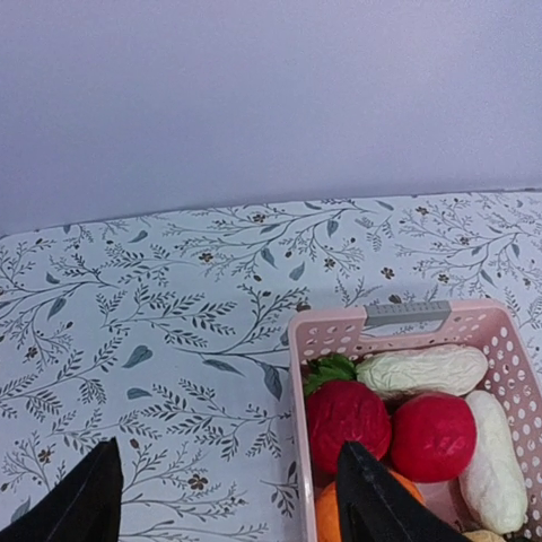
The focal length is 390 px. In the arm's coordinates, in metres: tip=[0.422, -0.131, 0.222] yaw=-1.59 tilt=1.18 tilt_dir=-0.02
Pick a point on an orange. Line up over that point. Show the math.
Orange: at (325, 507)
Where the gripper would land: (229, 521)
Offset right in the image ≈ 0.064 m
Offset up in the image ≈ 0.002 m
Image right, in the arm's axes = (cos(yaw), sin(yaw)) = (cos(-1.59), sin(-1.59)) = (-0.019, -1.000)
Image up, in the arm's axes = (-sin(yaw), cos(yaw)) = (1.000, -0.019)
Move = offset right * image right + offset up * image up = 0.064 * (-0.019, -1.000) + 0.002 * (1.000, -0.019) = (0.001, -0.064) m
Goal = tip + move = (0.422, -0.131) + (0.001, -0.064) = (0.423, -0.195) m
Length of the move = sqrt(0.001^2 + (-0.064)^2) = 0.064 m
Lined up before moving (within 0.02 m)? 0.064 >= 0.02, so no
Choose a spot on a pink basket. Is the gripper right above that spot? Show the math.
Pink basket: at (481, 324)
Where the gripper would land: (229, 521)
Offset right in the image ≈ 0.232 m
Offset up in the image ≈ 0.137 m
Image right, in the arm's axes = (cos(yaw), sin(yaw)) = (cos(-1.59), sin(-1.59)) = (-0.019, -1.000)
Image up, in the arm's axes = (-sin(yaw), cos(yaw)) = (1.000, -0.019)
Move = offset right * image right + offset up * image up = 0.232 * (-0.019, -1.000) + 0.137 * (1.000, -0.019) = (0.133, -0.235) m
Goal = tip + move = (0.422, -0.131) + (0.133, -0.235) = (0.555, -0.366) m
Length of the move = sqrt(0.133^2 + (-0.235)^2) = 0.270 m
Lined up (within 0.02 m)? 0.270 >= 0.02, so no
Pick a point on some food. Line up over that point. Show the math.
Food: at (433, 426)
Where the gripper would land: (229, 521)
Offset right in the image ≈ 0.145 m
Offset up in the image ≈ 0.047 m
Image right, in the arm's axes = (cos(yaw), sin(yaw)) = (cos(-1.59), sin(-1.59)) = (-0.019, -1.000)
Image up, in the arm's axes = (-sin(yaw), cos(yaw)) = (1.000, -0.019)
Move = offset right * image right + offset up * image up = 0.145 * (-0.019, -1.000) + 0.047 * (1.000, -0.019) = (0.044, -0.146) m
Goal = tip + move = (0.422, -0.131) + (0.044, -0.146) = (0.466, -0.277) m
Length of the move = sqrt(0.044^2 + (-0.146)^2) = 0.152 m
Lined up before moving (within 0.02 m)? 0.152 >= 0.02, so no
